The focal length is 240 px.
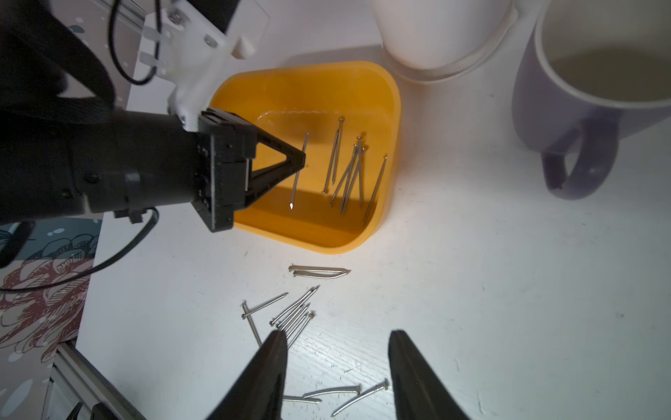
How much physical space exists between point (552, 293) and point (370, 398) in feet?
0.614

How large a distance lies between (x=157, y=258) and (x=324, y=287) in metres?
0.330

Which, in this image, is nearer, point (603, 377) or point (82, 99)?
point (82, 99)

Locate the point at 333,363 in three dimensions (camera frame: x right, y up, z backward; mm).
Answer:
(-3, -159, -258)

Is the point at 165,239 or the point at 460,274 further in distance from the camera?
the point at 165,239

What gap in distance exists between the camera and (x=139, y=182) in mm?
129

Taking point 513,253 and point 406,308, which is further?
point 406,308

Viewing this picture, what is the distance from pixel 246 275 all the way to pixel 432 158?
0.271 meters

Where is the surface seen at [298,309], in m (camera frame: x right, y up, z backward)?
(-0.045, -0.114, -0.283)

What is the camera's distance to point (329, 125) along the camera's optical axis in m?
0.291

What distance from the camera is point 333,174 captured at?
27.9 cm

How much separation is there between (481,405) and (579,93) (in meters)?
0.226

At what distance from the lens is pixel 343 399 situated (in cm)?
24.9

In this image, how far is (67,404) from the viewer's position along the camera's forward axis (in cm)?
48.3

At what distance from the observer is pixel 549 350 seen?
18.7 cm

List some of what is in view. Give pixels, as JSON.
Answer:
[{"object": "purple mug", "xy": [598, 91]}]

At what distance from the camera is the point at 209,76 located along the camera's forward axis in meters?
0.154

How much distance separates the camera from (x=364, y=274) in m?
0.255
